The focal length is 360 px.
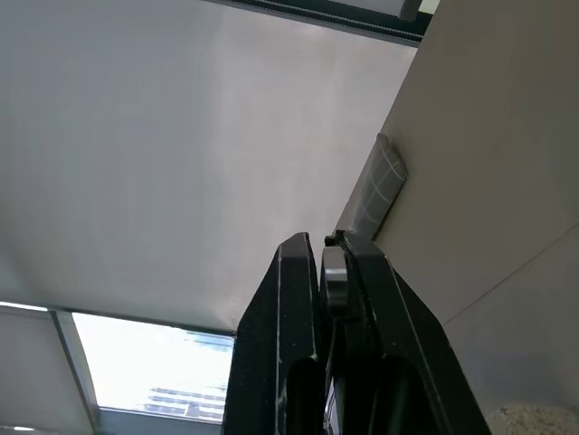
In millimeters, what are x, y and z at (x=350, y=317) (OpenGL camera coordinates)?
(12, -18, -65)

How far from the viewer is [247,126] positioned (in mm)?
880

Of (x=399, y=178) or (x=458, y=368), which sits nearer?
(x=458, y=368)

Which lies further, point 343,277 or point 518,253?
point 518,253

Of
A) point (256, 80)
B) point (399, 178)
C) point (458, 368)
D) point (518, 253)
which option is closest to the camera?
point (458, 368)

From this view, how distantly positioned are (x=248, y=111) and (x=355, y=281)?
2.711 feet

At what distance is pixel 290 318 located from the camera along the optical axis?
62 mm

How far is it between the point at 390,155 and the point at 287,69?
369mm

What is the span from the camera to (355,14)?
2.091 ft

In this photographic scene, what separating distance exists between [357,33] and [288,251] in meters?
0.701

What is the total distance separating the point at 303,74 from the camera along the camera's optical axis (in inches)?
30.20

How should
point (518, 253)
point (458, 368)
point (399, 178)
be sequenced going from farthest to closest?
point (399, 178), point (518, 253), point (458, 368)

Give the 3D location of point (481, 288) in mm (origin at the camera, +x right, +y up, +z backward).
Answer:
(159, -58, -287)

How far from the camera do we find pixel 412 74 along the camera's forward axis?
53.0cm

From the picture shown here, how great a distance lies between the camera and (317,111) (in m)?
0.824

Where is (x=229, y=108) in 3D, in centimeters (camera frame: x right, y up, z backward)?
(-13.2, 25.9, -84.9)

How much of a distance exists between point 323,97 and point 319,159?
172mm

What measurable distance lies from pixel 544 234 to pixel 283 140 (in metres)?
0.719

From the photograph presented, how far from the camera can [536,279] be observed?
9.11 inches

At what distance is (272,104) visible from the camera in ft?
2.726

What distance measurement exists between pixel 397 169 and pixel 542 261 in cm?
28.0

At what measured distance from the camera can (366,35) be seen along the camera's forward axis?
2.199ft
